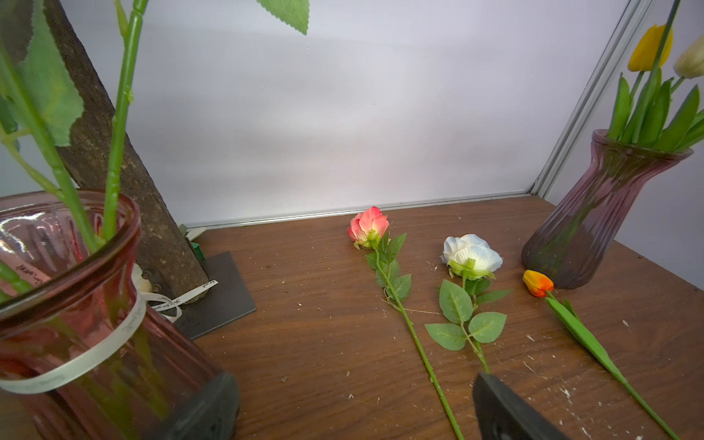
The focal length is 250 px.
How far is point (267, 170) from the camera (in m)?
0.495
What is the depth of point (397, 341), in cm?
32.2
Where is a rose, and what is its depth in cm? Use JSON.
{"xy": [473, 260], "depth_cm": 38.9}
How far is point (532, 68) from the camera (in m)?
0.535
